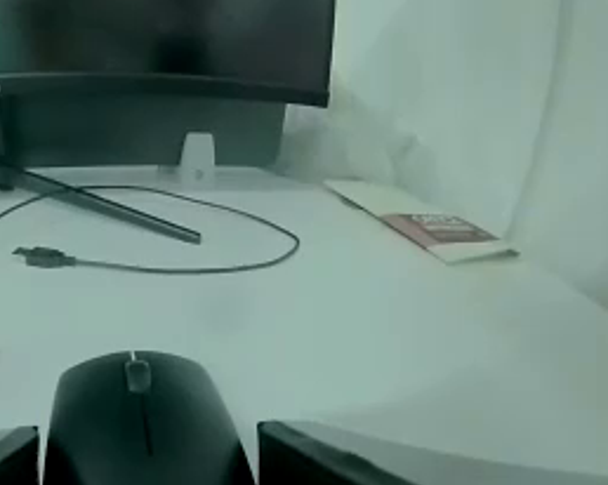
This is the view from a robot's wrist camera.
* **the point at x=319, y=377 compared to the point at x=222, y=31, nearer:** point at x=319, y=377
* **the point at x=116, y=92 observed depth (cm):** 22.9
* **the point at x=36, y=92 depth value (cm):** 19.1
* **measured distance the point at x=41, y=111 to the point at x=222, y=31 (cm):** 20.1
